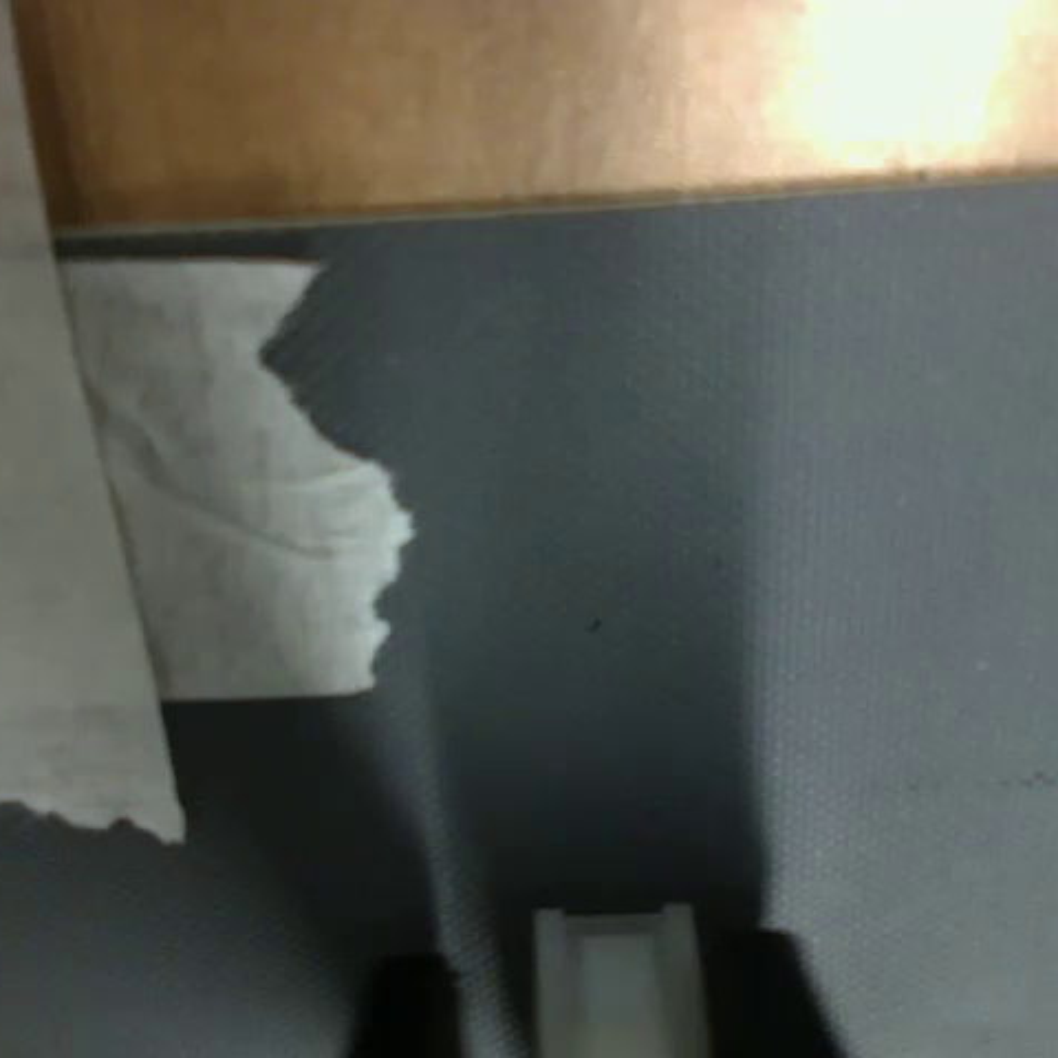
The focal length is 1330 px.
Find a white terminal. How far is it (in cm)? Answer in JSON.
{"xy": [613, 981], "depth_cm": 9.5}
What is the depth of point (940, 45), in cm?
6.9
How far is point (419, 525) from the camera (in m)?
0.083
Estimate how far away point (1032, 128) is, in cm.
7.1
